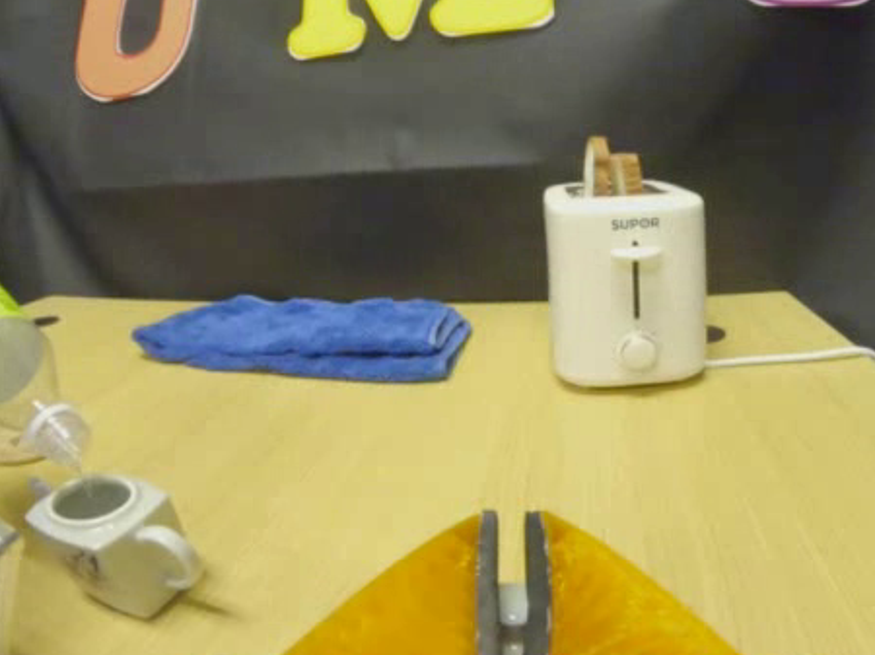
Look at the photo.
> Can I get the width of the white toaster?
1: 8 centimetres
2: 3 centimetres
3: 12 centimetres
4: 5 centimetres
3
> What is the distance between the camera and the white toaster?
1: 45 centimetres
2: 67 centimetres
1
